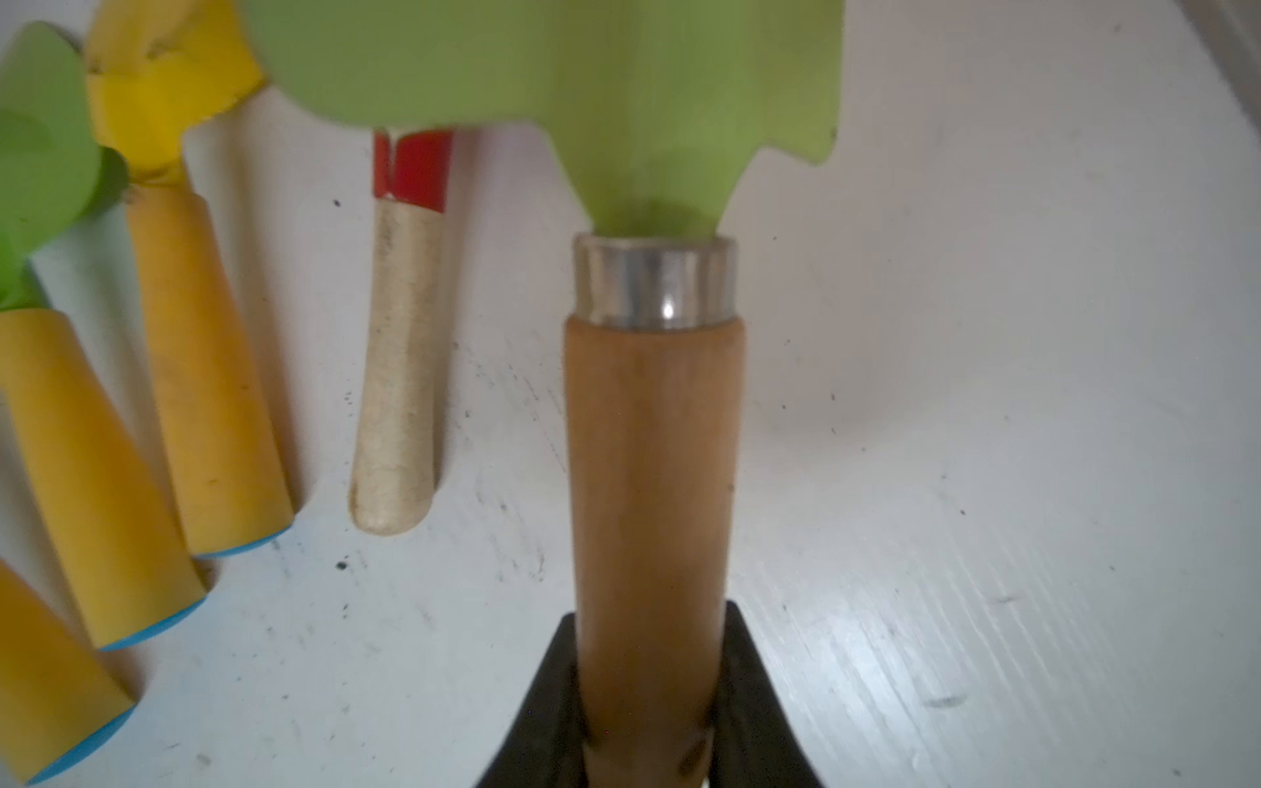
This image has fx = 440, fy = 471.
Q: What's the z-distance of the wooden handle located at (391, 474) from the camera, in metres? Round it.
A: 0.12
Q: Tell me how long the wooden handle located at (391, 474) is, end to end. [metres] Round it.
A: 0.09
